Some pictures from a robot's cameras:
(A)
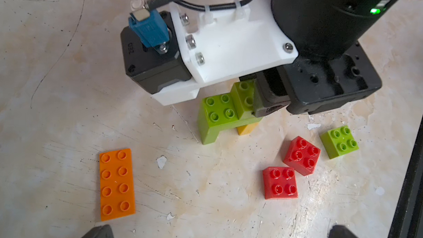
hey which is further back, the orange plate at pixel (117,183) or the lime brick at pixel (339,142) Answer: lime brick
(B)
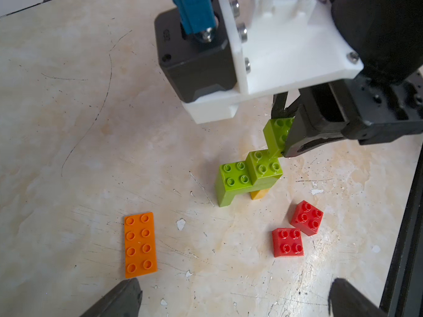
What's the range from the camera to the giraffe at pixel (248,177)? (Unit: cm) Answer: 23.5
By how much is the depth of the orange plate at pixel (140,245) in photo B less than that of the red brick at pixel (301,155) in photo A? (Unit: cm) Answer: 3.8
